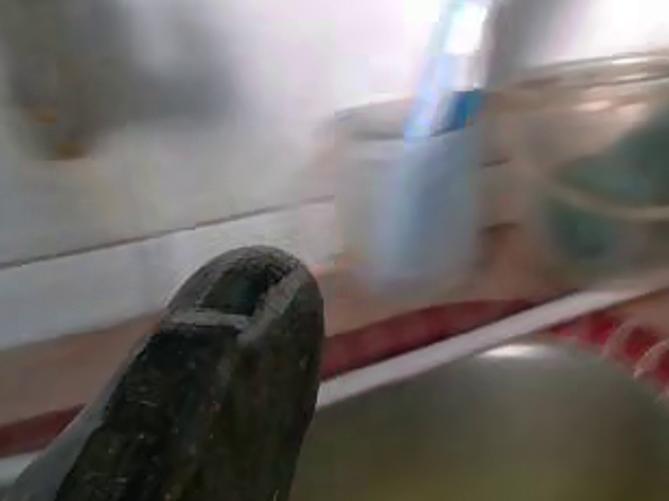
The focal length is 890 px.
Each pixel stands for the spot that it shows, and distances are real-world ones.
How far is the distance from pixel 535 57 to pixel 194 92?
0.563 ft

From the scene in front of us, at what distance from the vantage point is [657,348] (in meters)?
0.344

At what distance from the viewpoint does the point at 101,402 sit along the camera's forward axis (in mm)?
71

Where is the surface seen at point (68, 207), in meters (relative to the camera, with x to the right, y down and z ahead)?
(-0.111, -0.019, 0.395)

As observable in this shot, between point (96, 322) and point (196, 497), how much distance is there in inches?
14.21

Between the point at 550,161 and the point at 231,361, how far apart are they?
11.76 inches

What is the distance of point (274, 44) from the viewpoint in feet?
1.304

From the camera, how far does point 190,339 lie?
0.255 ft

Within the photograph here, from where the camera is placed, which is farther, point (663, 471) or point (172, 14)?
point (172, 14)

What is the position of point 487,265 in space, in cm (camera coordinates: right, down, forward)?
(7.0, 0.7, 39.9)

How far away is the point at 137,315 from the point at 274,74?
12.6 centimetres

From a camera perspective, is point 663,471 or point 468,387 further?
point 468,387

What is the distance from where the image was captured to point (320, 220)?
16.51 inches

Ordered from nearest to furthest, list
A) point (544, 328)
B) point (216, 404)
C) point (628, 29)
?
1. point (216, 404)
2. point (544, 328)
3. point (628, 29)

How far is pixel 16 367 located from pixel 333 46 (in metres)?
0.193

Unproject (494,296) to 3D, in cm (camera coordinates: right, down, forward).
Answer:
(7.1, 2.0, 38.8)

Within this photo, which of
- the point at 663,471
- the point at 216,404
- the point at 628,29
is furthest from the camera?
the point at 628,29

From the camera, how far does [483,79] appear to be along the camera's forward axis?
0.362 meters

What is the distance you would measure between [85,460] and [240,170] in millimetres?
352

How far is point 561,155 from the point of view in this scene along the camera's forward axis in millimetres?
350

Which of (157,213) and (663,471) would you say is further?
(157,213)

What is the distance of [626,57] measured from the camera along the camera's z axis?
17.82 inches

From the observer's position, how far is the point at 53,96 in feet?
1.002
